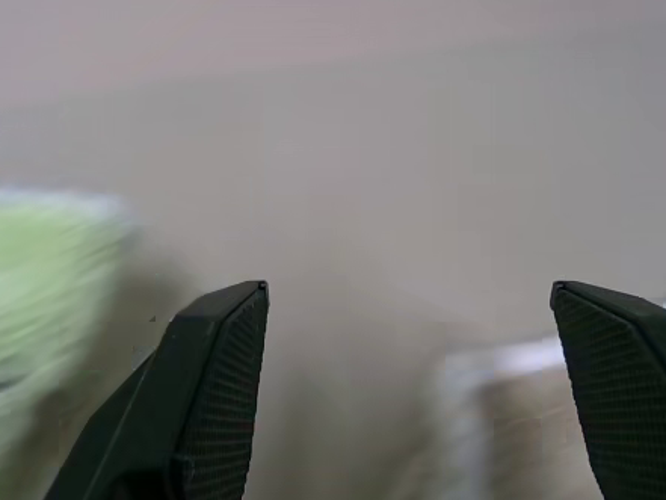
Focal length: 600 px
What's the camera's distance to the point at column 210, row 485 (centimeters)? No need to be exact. 7 cm.
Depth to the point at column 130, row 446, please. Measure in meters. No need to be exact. 0.06 m.
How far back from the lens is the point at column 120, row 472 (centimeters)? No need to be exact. 6 cm.
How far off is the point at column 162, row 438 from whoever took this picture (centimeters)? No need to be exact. 6 cm.
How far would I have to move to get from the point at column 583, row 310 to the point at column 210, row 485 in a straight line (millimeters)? 61 mm.
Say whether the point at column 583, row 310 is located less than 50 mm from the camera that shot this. No.
